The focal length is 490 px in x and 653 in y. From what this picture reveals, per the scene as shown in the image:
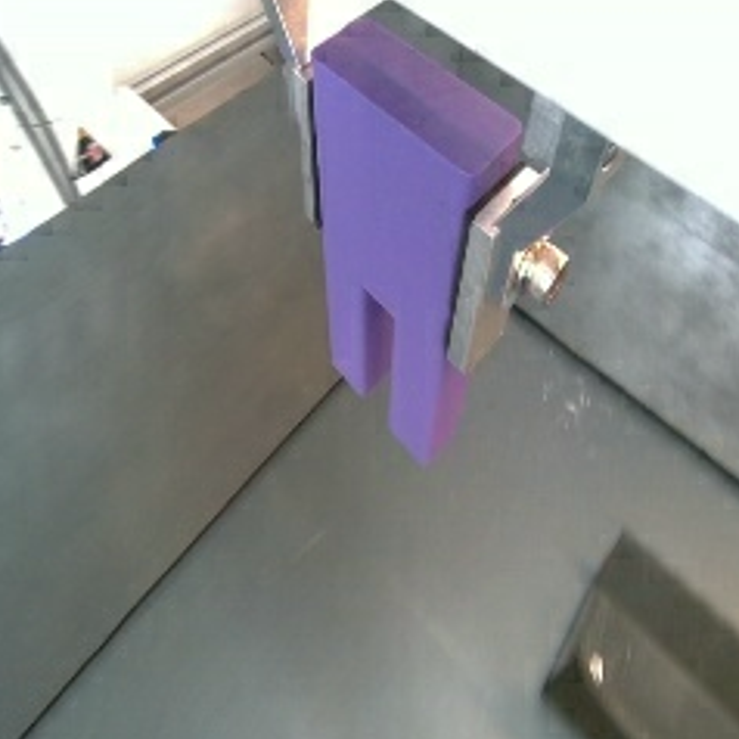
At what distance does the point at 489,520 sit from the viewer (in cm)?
40.8

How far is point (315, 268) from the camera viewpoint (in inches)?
17.56

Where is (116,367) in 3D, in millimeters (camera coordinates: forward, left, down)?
(353, 185, -1)

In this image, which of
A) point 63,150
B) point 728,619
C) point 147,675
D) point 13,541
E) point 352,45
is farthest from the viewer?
point 63,150

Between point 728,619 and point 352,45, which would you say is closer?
point 352,45

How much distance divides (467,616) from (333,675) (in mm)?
105

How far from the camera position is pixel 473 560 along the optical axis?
1.287 feet

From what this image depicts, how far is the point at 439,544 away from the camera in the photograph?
0.40 m

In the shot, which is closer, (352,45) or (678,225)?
(352,45)

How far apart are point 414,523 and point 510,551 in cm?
7.9

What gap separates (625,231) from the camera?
1.509 feet

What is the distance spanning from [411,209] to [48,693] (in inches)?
14.63

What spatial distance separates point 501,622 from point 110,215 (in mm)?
368

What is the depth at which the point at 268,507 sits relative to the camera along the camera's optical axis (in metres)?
0.41

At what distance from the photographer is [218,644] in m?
0.36

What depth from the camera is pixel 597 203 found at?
472 millimetres

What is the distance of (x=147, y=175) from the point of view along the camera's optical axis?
14.20 inches

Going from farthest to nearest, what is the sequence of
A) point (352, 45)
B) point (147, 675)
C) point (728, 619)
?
point (728, 619) > point (147, 675) > point (352, 45)

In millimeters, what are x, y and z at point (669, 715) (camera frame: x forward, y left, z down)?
(336, -207, 180)

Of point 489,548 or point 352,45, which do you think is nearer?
point 352,45

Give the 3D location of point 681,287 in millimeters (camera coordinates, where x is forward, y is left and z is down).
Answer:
(437, -283, -56)

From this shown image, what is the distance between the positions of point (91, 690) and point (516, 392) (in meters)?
0.39

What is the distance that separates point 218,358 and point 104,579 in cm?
14.8
